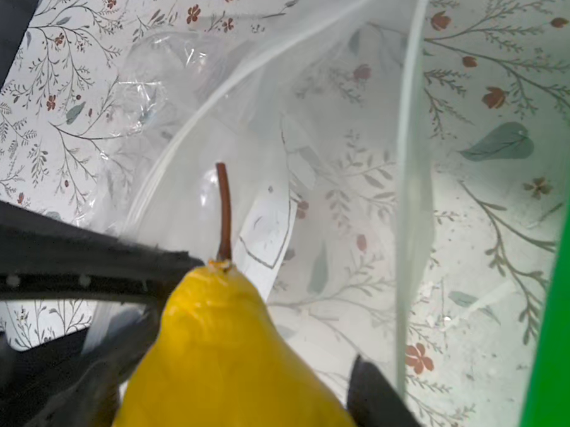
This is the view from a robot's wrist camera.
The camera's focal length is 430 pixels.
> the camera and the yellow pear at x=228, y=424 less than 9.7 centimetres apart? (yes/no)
yes
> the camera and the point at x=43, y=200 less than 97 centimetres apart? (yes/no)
yes
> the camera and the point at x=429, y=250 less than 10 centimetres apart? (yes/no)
no
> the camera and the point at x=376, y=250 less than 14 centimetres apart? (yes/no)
no
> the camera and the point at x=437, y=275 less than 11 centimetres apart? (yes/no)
no
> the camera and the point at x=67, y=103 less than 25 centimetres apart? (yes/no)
no
